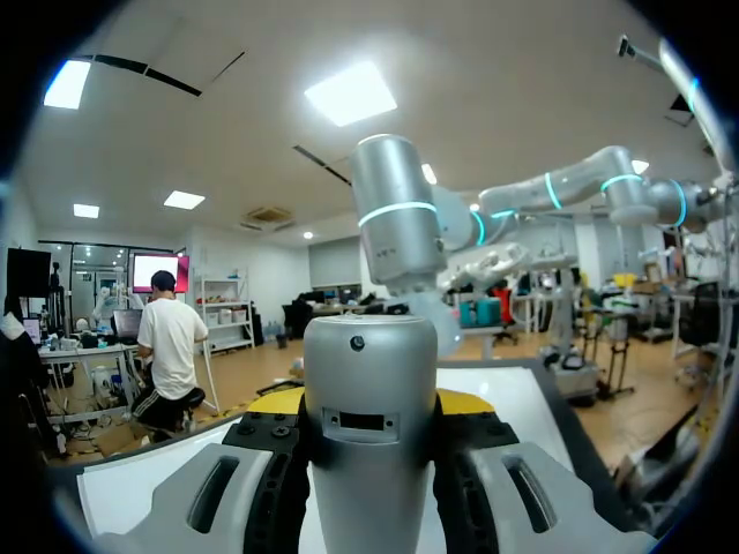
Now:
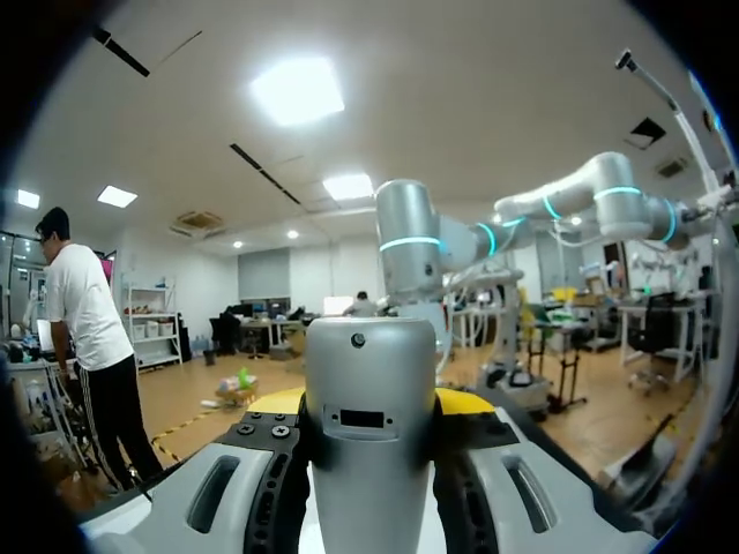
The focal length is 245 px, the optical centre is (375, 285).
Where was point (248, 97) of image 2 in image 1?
[304, 105]
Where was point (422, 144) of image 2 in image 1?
[475, 133]
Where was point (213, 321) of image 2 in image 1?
[285, 308]
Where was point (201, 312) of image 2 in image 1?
[274, 299]
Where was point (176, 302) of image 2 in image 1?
[248, 291]
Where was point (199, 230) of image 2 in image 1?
[268, 224]
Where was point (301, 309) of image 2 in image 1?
[372, 295]
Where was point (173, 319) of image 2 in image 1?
[246, 306]
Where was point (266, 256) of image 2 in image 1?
[336, 246]
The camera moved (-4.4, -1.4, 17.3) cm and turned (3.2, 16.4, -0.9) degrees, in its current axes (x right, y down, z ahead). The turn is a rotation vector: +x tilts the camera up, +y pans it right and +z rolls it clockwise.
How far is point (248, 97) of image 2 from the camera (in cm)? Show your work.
Same point in image 1: (304, 105)
Lens distortion: too large to triangulate
Depth: about 127.5 cm
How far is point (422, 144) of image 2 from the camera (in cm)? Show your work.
Same point in image 1: (475, 133)
Lens distortion: too large to triangulate
Depth: about 226.2 cm
